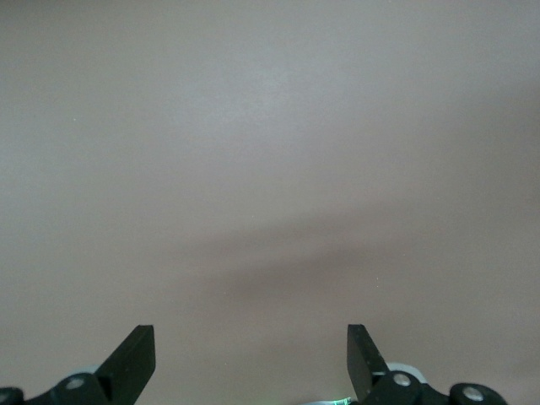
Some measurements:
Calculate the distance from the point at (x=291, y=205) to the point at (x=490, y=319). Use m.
Close to 0.448 meters.
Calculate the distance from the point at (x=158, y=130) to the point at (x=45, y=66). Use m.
Close to 0.214 meters.
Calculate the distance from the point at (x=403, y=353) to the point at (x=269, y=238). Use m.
Close to 0.353 meters.
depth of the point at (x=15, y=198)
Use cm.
I'd say 59.2 centimeters.
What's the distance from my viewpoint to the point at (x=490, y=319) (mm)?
Depth: 628 millimeters.
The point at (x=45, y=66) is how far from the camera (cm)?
The camera is 55.1 centimeters from the point at (x=45, y=66).
